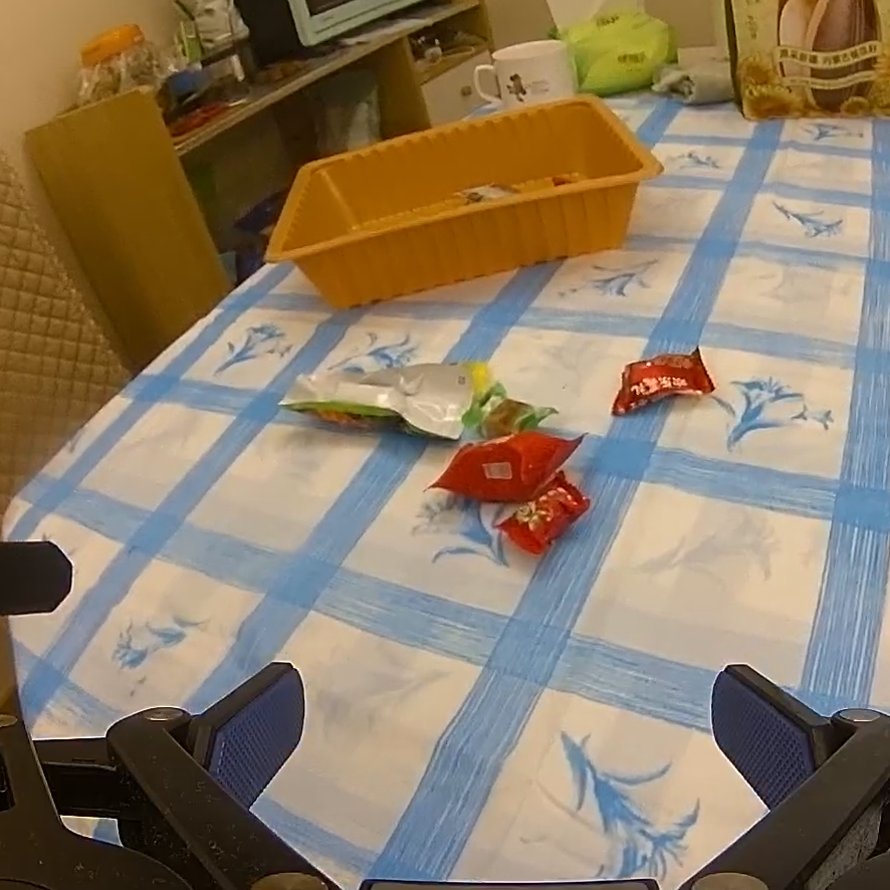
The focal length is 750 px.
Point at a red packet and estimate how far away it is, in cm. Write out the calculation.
Position in the image: (507, 468)
Opposite edges: (506, 436), (506, 501)
Size in the image = 501 - 436 = 65 px
Physical size ≈ 3.1 cm
Depth = focal length * physical size / size in the image = 750 * 3.1 / 65 = 35.8 cm
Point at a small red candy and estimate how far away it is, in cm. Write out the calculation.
Position in the image: (669, 374)
Opposite edges: (619, 390), (706, 368)
Size in the image = sqrt((706 - 619)^2 + (390 - 368)^2) = 90 px
Physical size ≈ 4.8 cm
Depth = focal length * physical size / size in the image = 750 * 4.8 / 90 = 40.0 cm
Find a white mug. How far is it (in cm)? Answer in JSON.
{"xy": [535, 69], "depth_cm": 71.1}
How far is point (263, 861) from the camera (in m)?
0.06
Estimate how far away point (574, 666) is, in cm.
29.0
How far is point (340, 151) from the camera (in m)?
1.39
